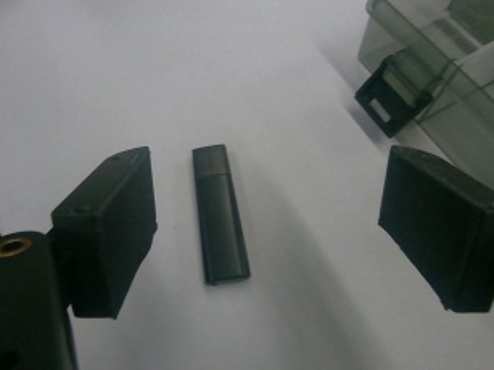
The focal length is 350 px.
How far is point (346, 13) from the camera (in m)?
0.202
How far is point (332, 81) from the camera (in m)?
0.182
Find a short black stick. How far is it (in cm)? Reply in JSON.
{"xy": [219, 214], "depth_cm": 14.7}
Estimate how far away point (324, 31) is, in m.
0.197
